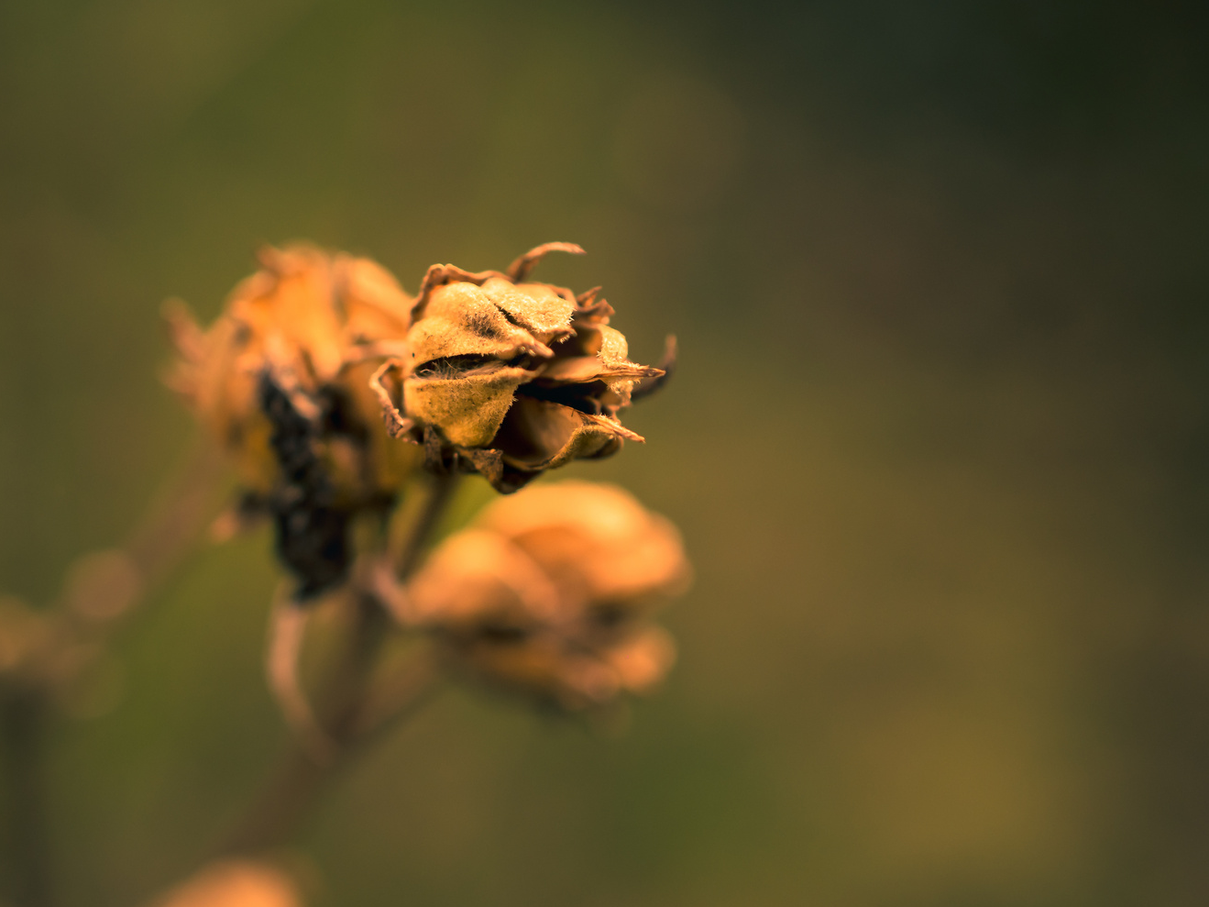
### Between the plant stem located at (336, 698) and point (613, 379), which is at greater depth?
plant stem located at (336, 698)

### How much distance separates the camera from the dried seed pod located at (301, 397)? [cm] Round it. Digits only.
6

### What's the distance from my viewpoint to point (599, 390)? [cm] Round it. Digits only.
6

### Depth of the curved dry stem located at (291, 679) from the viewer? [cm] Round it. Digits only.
7

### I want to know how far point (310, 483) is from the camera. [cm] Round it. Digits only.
6

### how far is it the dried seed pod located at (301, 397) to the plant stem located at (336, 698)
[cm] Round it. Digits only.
2

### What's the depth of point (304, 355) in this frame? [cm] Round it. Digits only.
7

